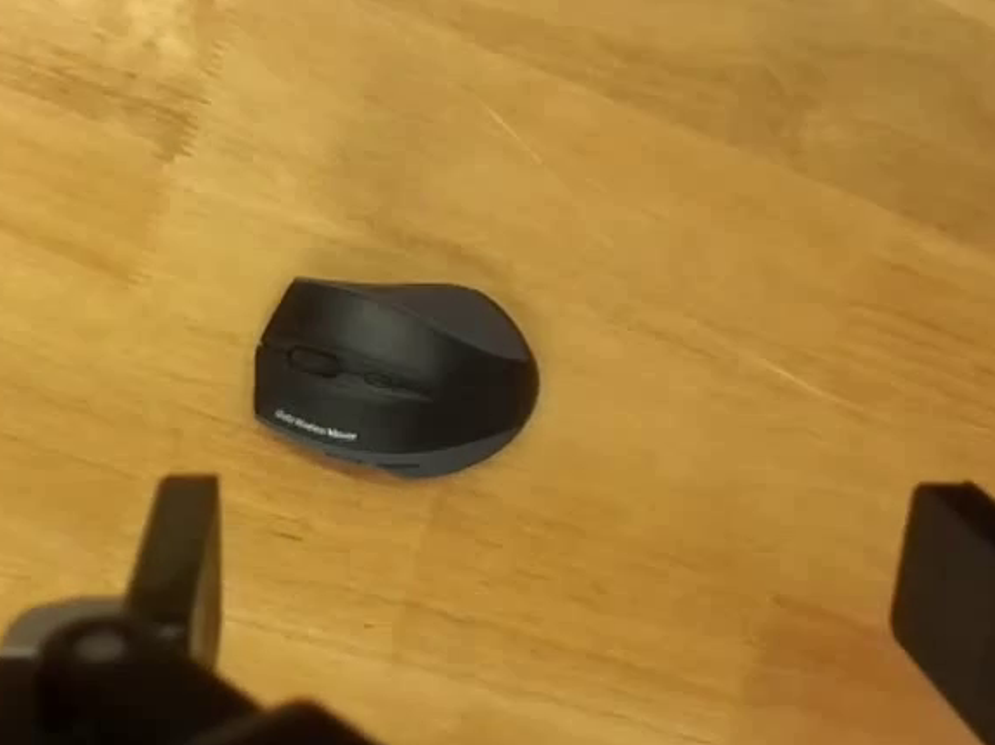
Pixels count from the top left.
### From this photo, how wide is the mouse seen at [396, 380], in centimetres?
Probably around 6.7 centimetres.

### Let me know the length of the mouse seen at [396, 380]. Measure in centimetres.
close to 10.5 centimetres

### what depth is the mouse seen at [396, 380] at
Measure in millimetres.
Roughly 434 millimetres from the viewpoint.

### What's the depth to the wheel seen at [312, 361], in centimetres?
Looks like 43.6 centimetres.

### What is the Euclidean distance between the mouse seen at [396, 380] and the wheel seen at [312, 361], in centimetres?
It comes to 2.9 centimetres.

